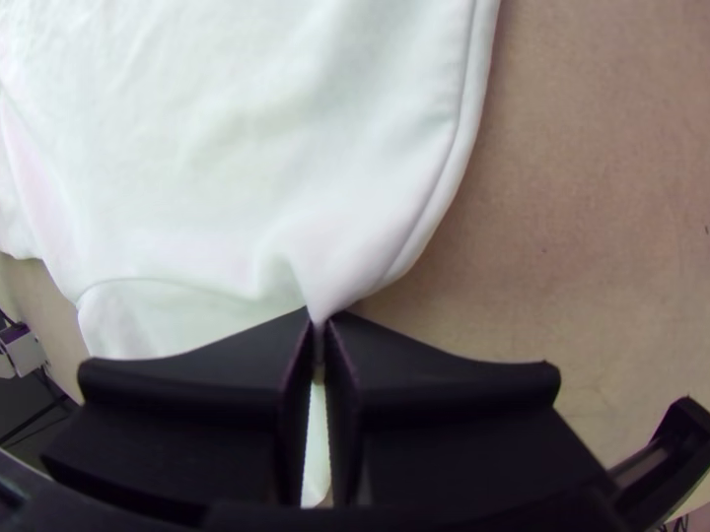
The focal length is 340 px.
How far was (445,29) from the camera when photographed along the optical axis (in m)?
0.079

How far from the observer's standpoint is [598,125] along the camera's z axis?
0.078 m

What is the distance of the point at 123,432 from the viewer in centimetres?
3.3

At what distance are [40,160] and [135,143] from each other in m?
0.127

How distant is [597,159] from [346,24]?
0.296ft

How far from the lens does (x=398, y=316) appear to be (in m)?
0.124

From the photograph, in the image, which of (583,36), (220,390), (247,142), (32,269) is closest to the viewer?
(220,390)

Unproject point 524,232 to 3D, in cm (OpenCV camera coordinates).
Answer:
(5.5, -0.9, 9.9)

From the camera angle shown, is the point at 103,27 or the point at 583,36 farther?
the point at 103,27

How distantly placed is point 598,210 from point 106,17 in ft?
0.787

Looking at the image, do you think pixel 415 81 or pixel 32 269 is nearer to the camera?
pixel 415 81

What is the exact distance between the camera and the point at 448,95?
8.6cm

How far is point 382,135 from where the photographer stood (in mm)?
94

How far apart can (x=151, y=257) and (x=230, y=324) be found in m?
0.050

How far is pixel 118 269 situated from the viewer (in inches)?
5.84

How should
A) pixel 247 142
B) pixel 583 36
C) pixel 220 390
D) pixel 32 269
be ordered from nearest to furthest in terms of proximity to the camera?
1. pixel 220 390
2. pixel 583 36
3. pixel 247 142
4. pixel 32 269

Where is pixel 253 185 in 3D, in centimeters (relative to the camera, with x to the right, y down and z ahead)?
(-3.5, -2.8, 11.3)

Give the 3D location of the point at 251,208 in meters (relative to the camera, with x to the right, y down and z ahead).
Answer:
(-0.037, -0.020, 0.116)

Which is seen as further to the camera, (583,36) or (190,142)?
(190,142)

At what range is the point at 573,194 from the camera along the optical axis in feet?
0.294

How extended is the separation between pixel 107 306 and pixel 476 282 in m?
0.189

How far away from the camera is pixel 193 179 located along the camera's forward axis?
0.120 m

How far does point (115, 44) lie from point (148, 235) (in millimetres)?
103
